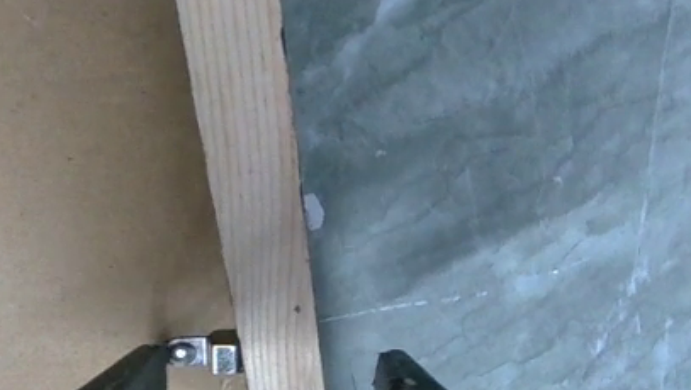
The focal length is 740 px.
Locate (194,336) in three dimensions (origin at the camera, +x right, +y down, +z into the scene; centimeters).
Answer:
(-3.4, 3.2, 16.0)

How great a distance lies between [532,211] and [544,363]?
4.4cm

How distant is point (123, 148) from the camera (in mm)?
139

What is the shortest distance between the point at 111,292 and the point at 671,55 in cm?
12.1

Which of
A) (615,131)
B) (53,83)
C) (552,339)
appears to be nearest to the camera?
(53,83)

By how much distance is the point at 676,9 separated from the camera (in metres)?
0.14

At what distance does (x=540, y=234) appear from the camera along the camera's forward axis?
16.1 centimetres

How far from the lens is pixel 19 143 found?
13.5cm

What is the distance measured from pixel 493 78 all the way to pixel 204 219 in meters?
0.06

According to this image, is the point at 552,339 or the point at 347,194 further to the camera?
the point at 552,339

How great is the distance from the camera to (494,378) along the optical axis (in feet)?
0.59

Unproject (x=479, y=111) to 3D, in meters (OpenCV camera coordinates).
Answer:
(0.025, -0.016, 0.146)

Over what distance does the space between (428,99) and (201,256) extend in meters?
0.06

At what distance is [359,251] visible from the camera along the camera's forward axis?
0.16 meters

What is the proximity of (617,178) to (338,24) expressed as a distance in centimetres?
6.7

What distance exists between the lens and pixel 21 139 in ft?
0.44

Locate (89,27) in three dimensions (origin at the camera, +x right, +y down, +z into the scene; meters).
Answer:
(-0.044, -0.029, 0.128)

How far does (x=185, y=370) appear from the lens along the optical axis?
0.534 feet

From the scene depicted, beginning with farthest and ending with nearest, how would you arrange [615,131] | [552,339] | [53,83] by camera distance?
1. [552,339]
2. [615,131]
3. [53,83]

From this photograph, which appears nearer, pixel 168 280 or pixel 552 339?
pixel 168 280

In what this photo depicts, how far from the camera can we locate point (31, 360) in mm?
158
